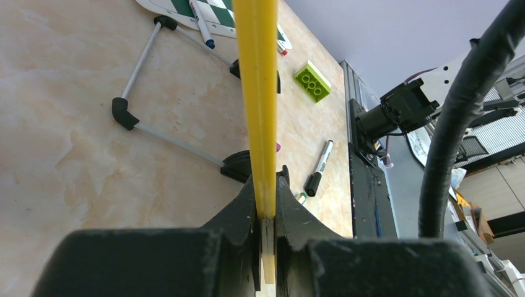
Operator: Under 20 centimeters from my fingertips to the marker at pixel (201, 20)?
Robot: No
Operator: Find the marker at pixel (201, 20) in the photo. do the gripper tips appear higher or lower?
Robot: Lower
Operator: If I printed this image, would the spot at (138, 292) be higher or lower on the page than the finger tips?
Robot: Lower
